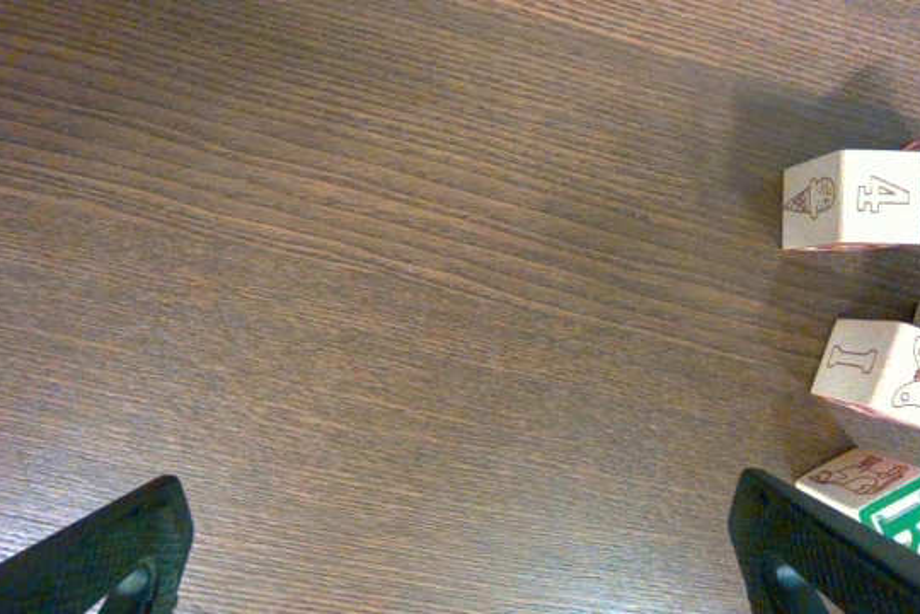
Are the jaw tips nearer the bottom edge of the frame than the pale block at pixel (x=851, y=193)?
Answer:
yes
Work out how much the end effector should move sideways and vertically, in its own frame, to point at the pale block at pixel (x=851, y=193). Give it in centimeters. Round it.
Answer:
13 centimeters right; 3 centimeters up
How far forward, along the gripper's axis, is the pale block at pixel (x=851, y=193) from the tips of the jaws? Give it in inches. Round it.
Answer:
4 inches
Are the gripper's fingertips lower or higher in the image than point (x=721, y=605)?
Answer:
higher
